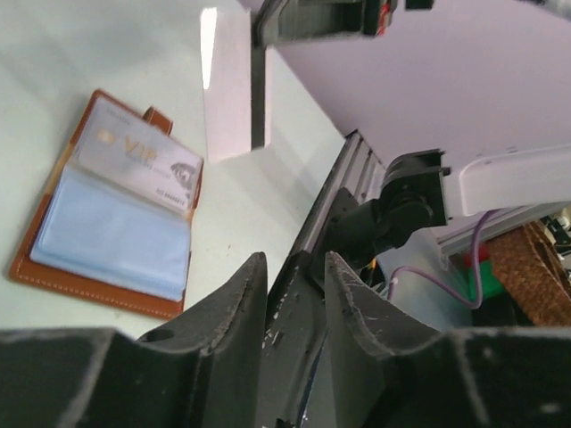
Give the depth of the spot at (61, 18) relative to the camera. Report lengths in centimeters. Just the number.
31.9
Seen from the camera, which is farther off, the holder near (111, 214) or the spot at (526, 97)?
spot at (526, 97)
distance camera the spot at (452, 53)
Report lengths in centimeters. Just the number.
61.0
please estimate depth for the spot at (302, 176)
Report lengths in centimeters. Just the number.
49.4
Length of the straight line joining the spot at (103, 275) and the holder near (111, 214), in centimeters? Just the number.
4.4
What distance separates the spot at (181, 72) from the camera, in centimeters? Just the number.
40.5
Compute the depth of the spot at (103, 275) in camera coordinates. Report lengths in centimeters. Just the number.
23.7
